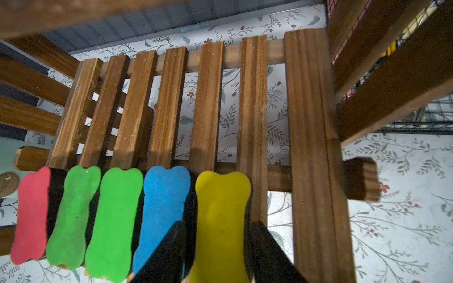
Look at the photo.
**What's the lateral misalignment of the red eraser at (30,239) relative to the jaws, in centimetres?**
left: 15.6

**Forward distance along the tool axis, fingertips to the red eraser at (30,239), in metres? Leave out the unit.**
0.018

